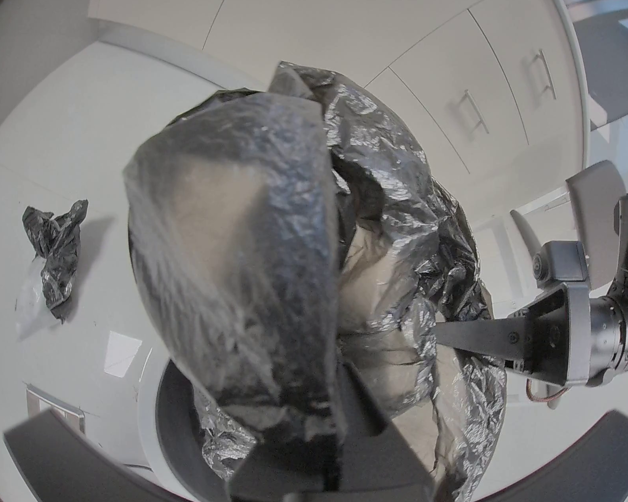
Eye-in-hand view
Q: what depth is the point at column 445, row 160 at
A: 53.0 cm
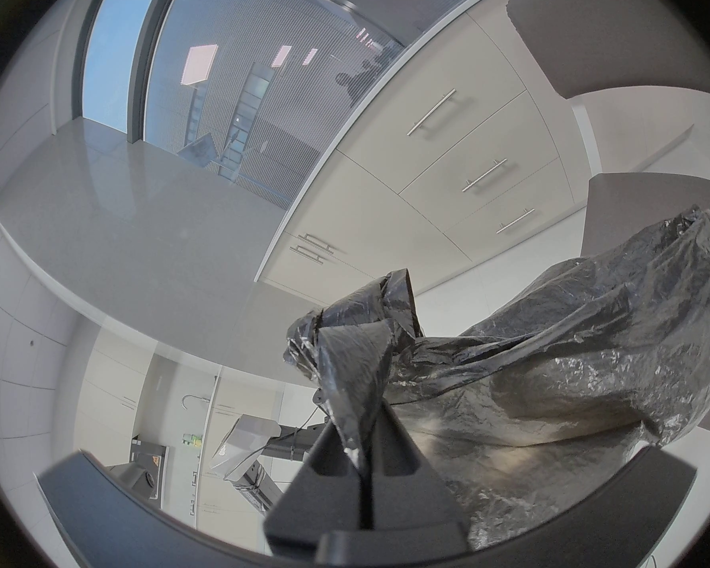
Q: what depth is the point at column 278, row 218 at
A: 125.6 cm
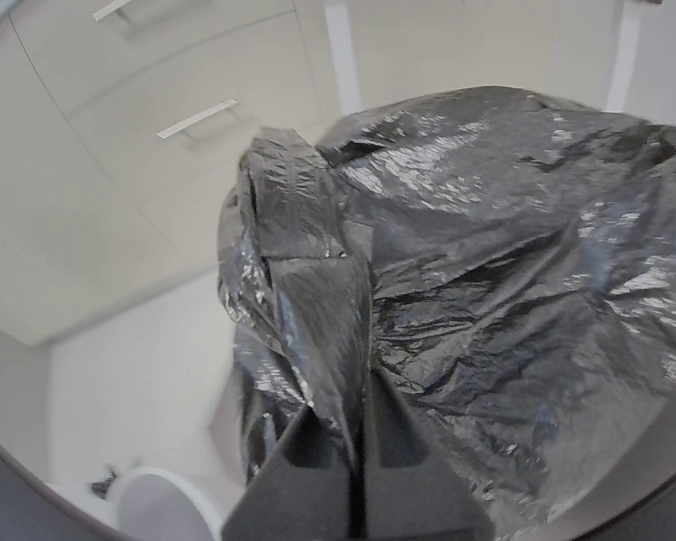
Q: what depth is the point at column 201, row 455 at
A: 52.7 cm
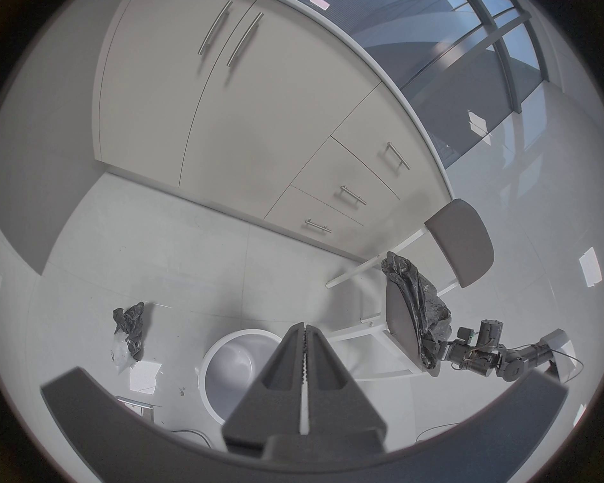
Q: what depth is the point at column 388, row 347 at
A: 40.5 cm
